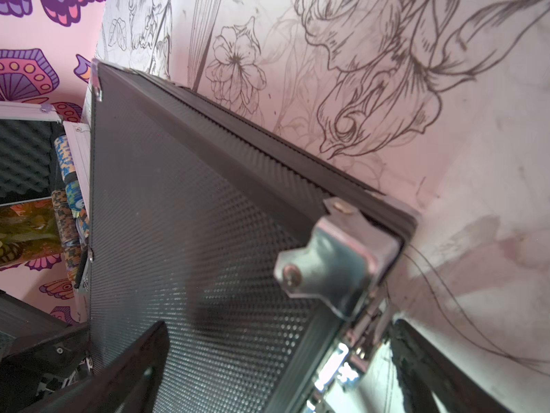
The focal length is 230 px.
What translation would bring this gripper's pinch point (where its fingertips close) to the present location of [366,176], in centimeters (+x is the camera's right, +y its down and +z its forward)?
(4.1, -6.2, 1.1)

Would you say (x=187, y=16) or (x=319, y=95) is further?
(x=187, y=16)

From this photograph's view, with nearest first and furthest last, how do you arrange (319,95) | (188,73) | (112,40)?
(319,95) < (188,73) < (112,40)

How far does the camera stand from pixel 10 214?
49.4 centimetres

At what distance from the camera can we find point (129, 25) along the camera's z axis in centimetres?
25.7

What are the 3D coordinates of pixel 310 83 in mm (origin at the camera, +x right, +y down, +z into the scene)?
(19, -60, 120)

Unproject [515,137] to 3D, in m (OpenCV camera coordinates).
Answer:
(0.079, -0.021, 0.074)

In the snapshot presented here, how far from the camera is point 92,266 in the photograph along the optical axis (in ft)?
0.68

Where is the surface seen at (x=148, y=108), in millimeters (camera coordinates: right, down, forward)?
(-61, -44, 111)

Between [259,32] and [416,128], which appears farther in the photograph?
[259,32]

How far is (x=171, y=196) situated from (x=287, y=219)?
2.57 inches

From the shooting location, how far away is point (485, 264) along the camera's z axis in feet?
0.27

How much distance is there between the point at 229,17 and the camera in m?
0.15

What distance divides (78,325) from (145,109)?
26.6 cm

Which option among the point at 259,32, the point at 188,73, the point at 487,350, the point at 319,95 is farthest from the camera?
the point at 188,73

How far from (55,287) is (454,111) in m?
1.02

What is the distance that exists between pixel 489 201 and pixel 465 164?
14mm

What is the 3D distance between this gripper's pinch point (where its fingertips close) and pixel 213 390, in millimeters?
35

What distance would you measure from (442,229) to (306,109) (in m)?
0.08

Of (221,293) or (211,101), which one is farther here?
(211,101)

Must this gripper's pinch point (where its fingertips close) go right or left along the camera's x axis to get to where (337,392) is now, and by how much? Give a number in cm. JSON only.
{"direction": "right", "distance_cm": 3.3}

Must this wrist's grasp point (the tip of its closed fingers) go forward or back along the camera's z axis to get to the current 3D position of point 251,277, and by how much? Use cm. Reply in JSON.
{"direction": "back", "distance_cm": 2.0}

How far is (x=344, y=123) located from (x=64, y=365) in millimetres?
365

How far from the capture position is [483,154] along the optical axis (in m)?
0.08

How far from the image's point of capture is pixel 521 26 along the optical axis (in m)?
0.07

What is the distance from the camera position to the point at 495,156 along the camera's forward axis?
0.08 metres

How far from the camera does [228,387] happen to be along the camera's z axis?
0.09 metres
